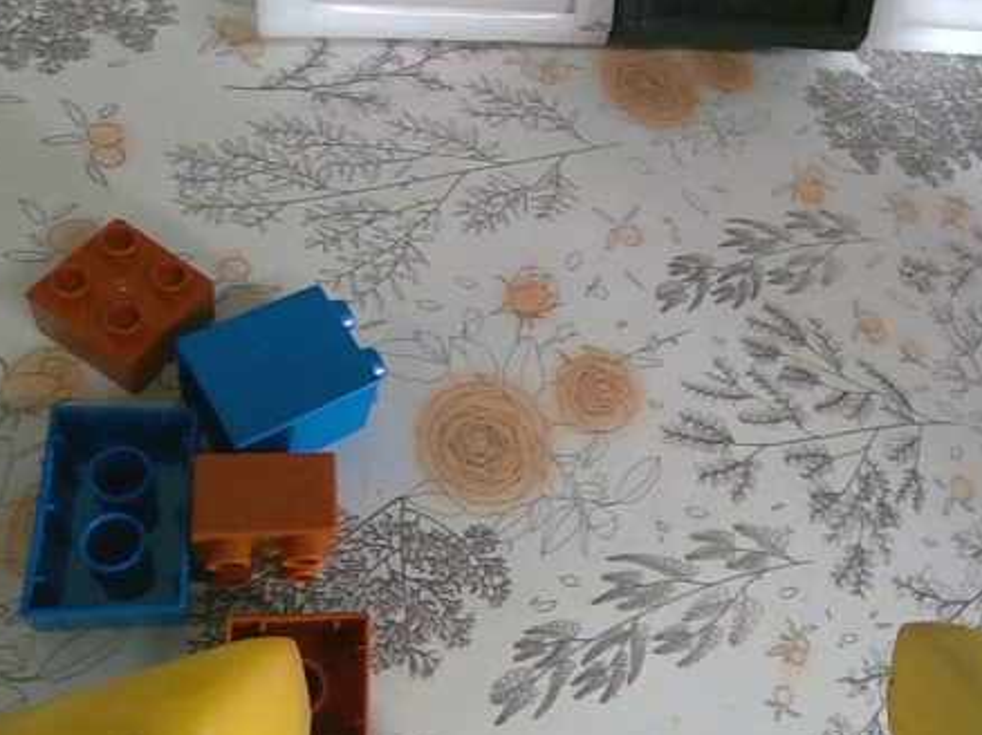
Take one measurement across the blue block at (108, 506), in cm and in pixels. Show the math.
True span: about 5.0 cm
Edge pixels: (104, 626), (113, 407)
Span in the image = sqrt((113 - 104)^2 + (626 - 407)^2) = 219 px
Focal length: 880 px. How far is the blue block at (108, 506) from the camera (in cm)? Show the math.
Depth = focal length * true span / span in the image = 880 * 5.0 / 219 = 20.1 cm
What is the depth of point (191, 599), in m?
0.212
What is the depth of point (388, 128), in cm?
29.8
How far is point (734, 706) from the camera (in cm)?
24.5
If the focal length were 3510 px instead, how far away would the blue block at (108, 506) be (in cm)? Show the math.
Depth = focal length * true span / span in the image = 3510 * 5.0 / 219 = 80.1 cm
